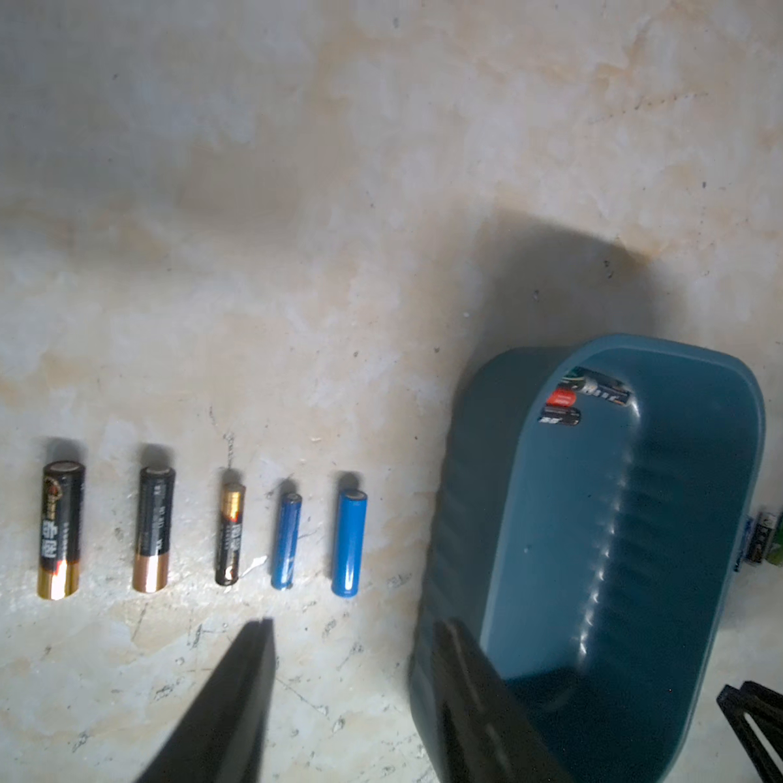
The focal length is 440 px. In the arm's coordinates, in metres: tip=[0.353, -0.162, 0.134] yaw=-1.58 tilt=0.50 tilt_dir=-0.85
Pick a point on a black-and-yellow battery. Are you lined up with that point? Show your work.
Black-and-yellow battery: at (234, 493)
Where the gripper would land: (270, 471)
Gap right in the image ~ -0.017 m
Gap up in the image ~ -0.005 m
Image right, in the arm's axes = (cos(yaw), sin(yaw)) = (cos(-1.58), sin(-1.58)) = (-0.009, -1.000)
Image up, in the arm's axes = (-sin(yaw), cos(yaw)) = (1.000, -0.009)
Move = gap right * image right + gap up * image up = -0.017 * (-0.009, -1.000) + (-0.005) * (1.000, -0.009) = (-0.005, 0.017) m
New position = tip + move = (0.353, -0.162) + (-0.005, 0.017) = (0.348, -0.145) m
Distance to move = sqrt((-0.005)**2 + 0.017**2) = 0.018 m
Lined up (within 0.02 m)? 0.018 < 0.02, so yes
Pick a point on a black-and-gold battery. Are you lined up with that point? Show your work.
Black-and-gold battery: at (64, 474)
Where the gripper would land: (270, 471)
Gap right in the image ~ -0.078 m
Gap up in the image ~ 0.011 m
Image right, in the arm's axes = (cos(yaw), sin(yaw)) = (cos(-1.58), sin(-1.58)) = (-0.009, -1.000)
Image up, in the arm's axes = (-sin(yaw), cos(yaw)) = (1.000, -0.009)
Move = gap right * image right + gap up * image up = -0.078 * (-0.009, -1.000) + 0.011 * (1.000, -0.009) = (0.012, 0.078) m
New position = tip + move = (0.353, -0.162) + (0.012, 0.078) = (0.365, -0.084) m
Distance to move = sqrt(0.012**2 + 0.078**2) = 0.079 m
Lined up (within 0.02 m)? 0.079 >= 0.02, so no
